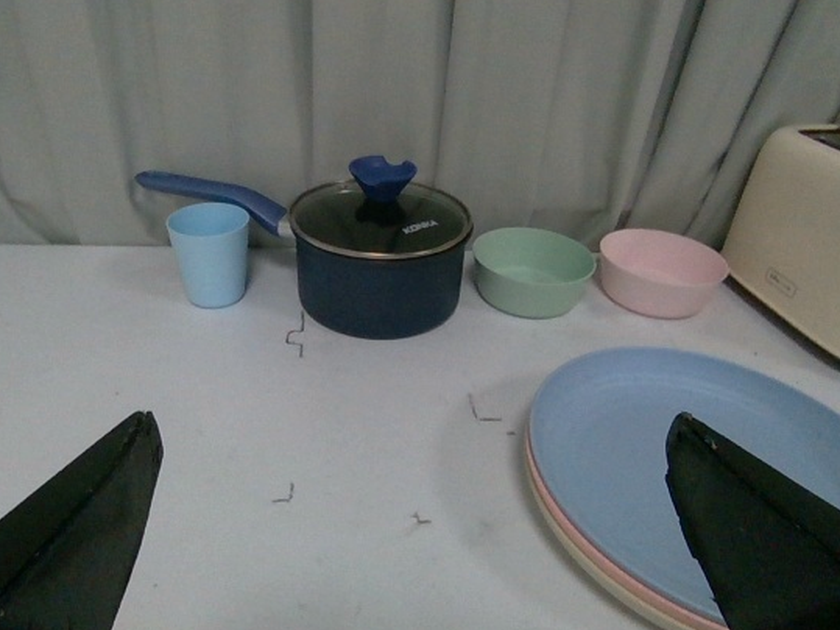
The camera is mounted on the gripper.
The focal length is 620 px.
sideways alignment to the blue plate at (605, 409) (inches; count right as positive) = +7.4
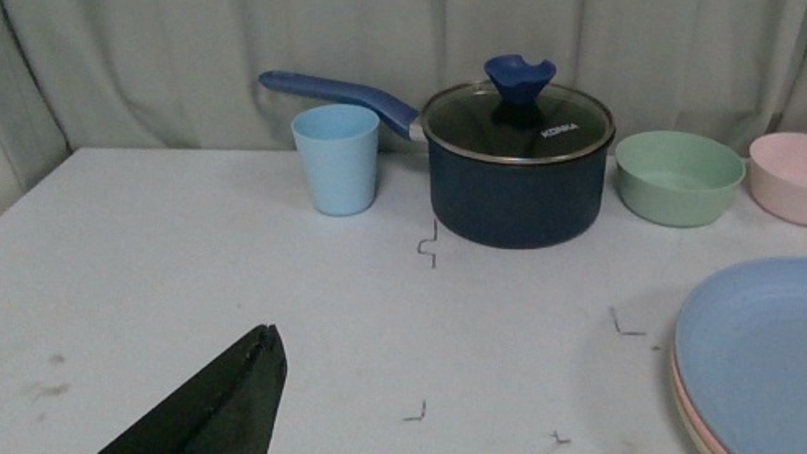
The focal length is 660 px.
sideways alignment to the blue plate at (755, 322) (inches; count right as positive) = +7.4
